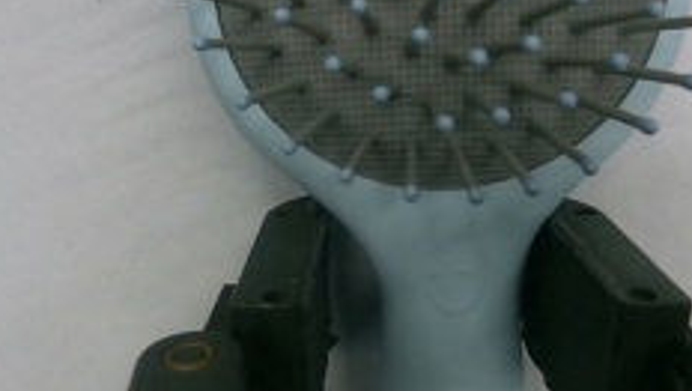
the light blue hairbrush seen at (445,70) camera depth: 3 inches
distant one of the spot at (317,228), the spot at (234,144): the spot at (234,144)
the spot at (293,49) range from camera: 3 inches
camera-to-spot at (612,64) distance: 3 inches
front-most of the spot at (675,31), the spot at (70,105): the spot at (675,31)
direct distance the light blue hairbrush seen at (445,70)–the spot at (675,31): 1 inch
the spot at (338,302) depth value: 4 inches
